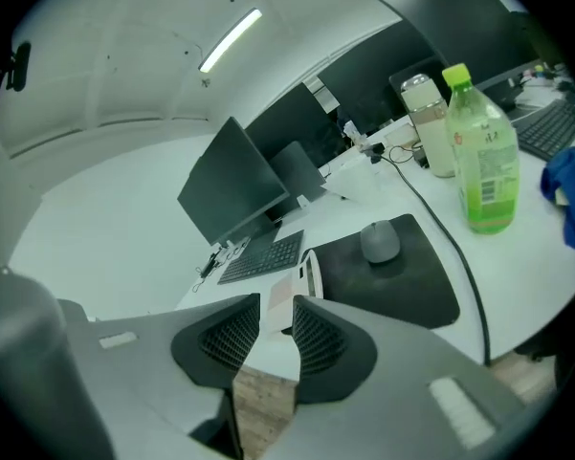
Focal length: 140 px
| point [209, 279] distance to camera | 698 mm |
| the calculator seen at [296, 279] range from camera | 268 mm |
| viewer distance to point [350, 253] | 261 mm |
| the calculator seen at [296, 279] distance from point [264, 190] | 302 mm |
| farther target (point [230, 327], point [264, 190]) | point [264, 190] |
